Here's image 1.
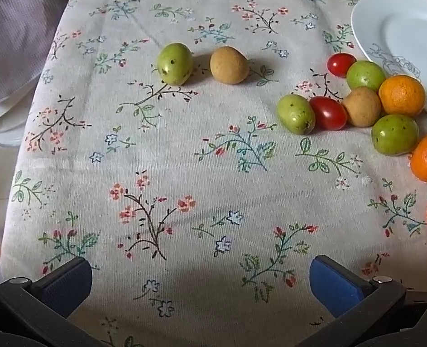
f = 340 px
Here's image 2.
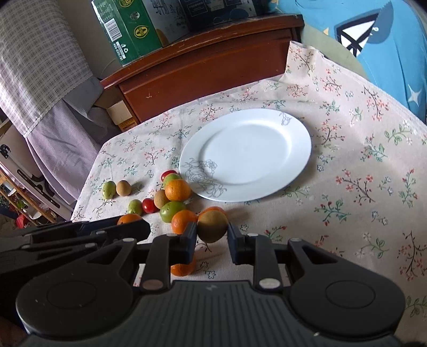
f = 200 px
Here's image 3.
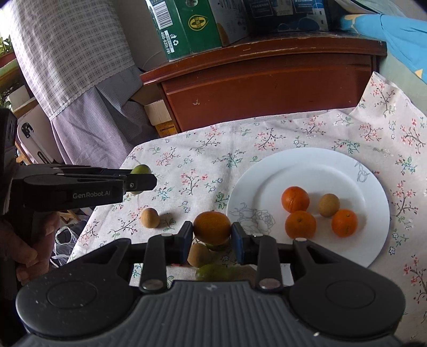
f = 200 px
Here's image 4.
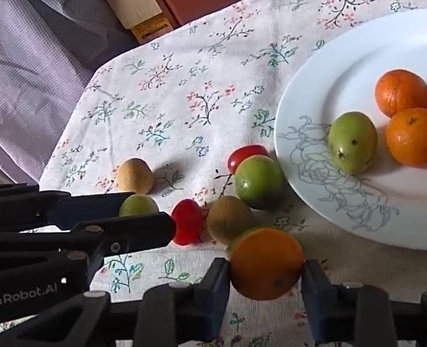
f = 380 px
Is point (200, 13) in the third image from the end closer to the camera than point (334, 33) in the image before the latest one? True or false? false
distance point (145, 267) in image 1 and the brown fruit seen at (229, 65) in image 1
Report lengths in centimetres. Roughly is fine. ~15cm
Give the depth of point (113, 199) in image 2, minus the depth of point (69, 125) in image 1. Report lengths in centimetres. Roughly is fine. 11cm
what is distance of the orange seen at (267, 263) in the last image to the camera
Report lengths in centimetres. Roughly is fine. ~14cm
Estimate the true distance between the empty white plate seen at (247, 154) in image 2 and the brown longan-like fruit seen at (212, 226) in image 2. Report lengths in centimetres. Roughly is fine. ~18cm
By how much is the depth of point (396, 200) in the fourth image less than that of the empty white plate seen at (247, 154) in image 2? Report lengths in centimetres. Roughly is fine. 12cm
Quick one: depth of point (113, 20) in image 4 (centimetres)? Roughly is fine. ~60cm
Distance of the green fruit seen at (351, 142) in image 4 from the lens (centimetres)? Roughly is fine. ~20cm
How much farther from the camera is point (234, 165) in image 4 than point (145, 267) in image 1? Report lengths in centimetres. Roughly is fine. 7cm
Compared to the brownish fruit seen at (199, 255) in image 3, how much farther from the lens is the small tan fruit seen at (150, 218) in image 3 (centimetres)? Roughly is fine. ~6cm
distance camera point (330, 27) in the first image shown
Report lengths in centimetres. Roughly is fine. ~29cm
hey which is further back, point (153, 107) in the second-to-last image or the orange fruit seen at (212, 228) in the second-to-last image point (153, 107) in the second-to-last image
